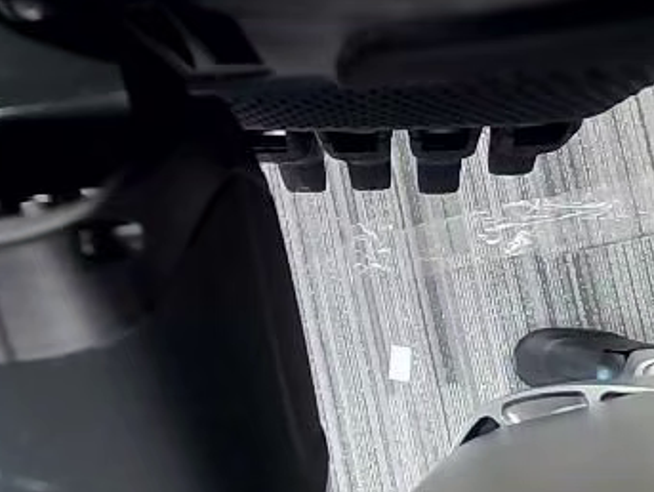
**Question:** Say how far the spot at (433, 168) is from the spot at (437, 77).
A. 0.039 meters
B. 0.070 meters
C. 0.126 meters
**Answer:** B

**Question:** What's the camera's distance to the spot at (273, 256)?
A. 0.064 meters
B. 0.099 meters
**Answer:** A

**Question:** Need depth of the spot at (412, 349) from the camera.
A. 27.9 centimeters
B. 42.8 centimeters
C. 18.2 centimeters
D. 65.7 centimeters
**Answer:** D

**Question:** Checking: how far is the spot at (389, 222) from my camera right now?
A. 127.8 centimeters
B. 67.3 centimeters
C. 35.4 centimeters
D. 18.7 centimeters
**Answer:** B

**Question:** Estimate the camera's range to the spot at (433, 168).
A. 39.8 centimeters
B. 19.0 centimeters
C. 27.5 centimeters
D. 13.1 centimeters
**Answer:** D

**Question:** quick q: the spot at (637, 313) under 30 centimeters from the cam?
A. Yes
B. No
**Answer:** B

